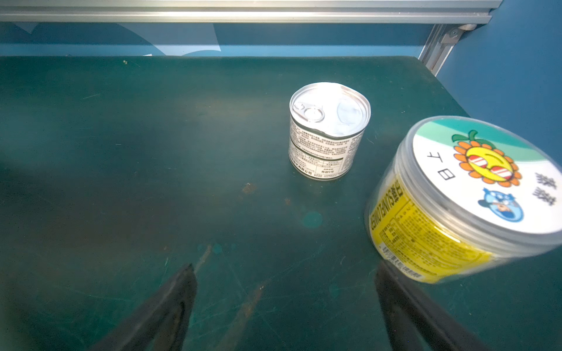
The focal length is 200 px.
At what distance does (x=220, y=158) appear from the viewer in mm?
233

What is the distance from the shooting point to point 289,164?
0.754 ft

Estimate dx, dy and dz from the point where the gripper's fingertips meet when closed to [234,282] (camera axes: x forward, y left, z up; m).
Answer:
(0.067, 0.039, -0.040)

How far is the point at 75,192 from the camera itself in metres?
0.204

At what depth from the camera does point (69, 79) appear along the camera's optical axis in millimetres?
336

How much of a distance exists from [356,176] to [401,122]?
119mm

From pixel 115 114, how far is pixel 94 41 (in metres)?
0.218

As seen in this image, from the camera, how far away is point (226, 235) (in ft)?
0.598

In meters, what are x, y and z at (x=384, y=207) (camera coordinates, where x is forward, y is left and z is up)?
(0.158, -0.083, -0.032)

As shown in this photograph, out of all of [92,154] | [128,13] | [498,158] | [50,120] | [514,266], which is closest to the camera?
[498,158]

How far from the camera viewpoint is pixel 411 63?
14.96 inches

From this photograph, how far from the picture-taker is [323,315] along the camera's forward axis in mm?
151

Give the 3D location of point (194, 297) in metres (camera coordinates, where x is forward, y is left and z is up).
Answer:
(0.099, 0.044, -0.062)

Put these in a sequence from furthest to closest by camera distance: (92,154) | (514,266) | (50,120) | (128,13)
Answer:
(128,13), (50,120), (92,154), (514,266)

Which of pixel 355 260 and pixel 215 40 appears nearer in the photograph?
pixel 355 260

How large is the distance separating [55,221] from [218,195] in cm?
15.1

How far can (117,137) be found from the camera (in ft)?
0.828

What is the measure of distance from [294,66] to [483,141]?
301 millimetres

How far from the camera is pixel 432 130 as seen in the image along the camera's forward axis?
14.4 centimetres

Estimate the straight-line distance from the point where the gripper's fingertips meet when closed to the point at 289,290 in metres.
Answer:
0.078

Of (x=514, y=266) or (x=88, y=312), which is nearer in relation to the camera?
(x=88, y=312)

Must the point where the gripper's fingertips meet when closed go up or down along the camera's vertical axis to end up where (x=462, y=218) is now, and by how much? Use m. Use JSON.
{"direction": "up", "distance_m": 0.023}

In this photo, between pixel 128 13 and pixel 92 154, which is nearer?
pixel 92 154

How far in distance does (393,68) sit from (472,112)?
0.141m

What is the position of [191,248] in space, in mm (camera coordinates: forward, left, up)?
(175, 80, -70)

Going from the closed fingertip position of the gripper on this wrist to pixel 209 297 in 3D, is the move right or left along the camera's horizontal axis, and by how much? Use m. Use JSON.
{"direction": "left", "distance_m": 0.058}

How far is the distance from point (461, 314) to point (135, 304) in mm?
253
